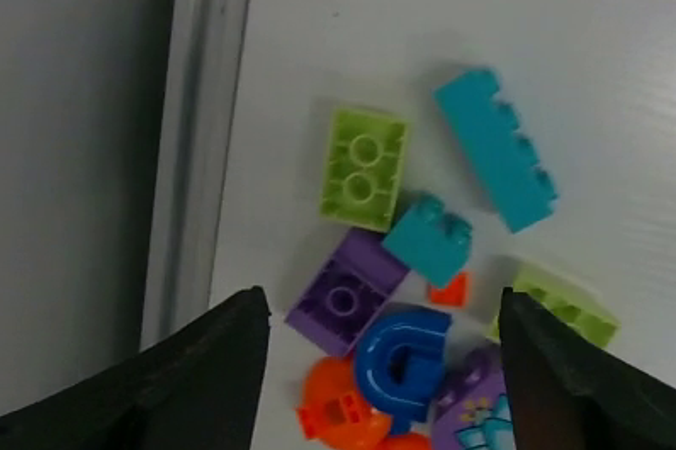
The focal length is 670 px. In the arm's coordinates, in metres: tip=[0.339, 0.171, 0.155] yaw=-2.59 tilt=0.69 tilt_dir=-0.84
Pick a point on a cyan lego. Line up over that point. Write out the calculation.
Cyan lego: at (484, 123)
Going straight down, the gripper lands at: (439, 206)
Offset right in the picture ~ 0.019 m
Offset up in the picture ~ 0.034 m
Picture right, in the arm's axes = (cos(yaw), sin(yaw)) = (cos(-2.59), sin(-2.59)) = (-0.852, -0.524)
Picture up, in the arm's axes = (-sin(yaw), cos(yaw)) = (0.524, -0.852)
Move = offset right * picture right + offset up * picture up = 0.019 * (-0.852, -0.524) + 0.034 * (0.524, -0.852) = (0.002, -0.039) m
Target = tip + move = (0.339, 0.171) + (0.002, -0.039) = (0.341, 0.132) m
Length of the move = sqrt(0.002**2 + (-0.039)**2) = 0.039 m
Lined up already (within 0.02 m)? 0.039 >= 0.02, so no
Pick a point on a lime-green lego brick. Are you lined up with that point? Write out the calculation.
Lime-green lego brick: at (367, 143)
Going straight down, the gripper lands at: (439, 206)
Offset right in the picture ~ -0.029 m
Offset up in the picture ~ 0.025 m
Picture right, in the arm's axes = (cos(yaw), sin(yaw)) = (cos(-2.59), sin(-2.59)) = (-0.852, -0.524)
Picture up, in the arm's axes = (-sin(yaw), cos(yaw)) = (0.524, -0.852)
Move = offset right * picture right + offset up * picture up = -0.029 * (-0.852, -0.524) + 0.025 * (0.524, -0.852) = (0.038, -0.006) m
Target = tip + move = (0.339, 0.171) + (0.038, -0.006) = (0.377, 0.165) m
Length of the move = sqrt(0.038**2 + (-0.006)**2) = 0.038 m
Lined up (within 0.02 m)? 0.038 >= 0.02, so no
